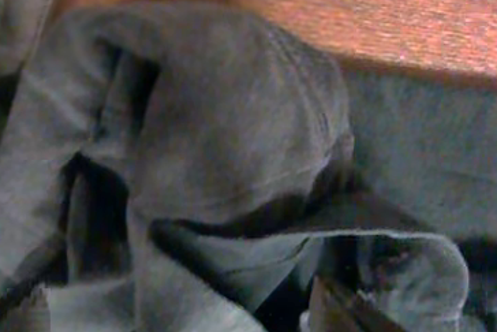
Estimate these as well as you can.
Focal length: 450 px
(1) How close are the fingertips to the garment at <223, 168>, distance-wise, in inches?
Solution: about 1.3 inches
